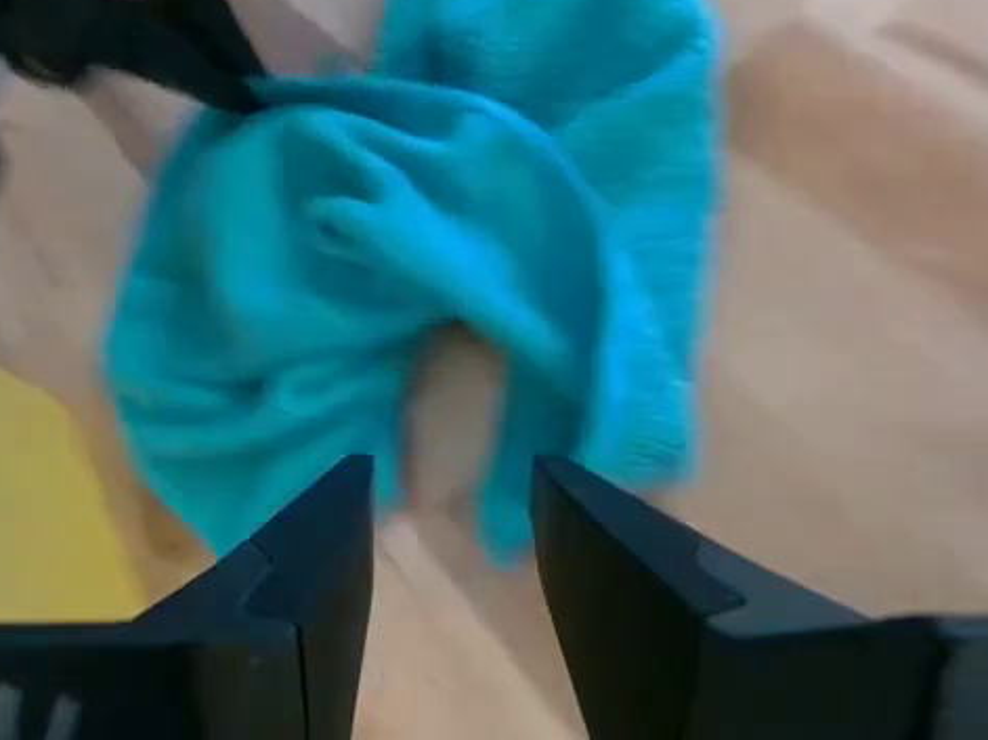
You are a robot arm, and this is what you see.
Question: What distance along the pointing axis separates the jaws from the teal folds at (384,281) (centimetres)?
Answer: 8.3

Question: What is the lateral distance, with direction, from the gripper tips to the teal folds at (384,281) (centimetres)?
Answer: left 1.4

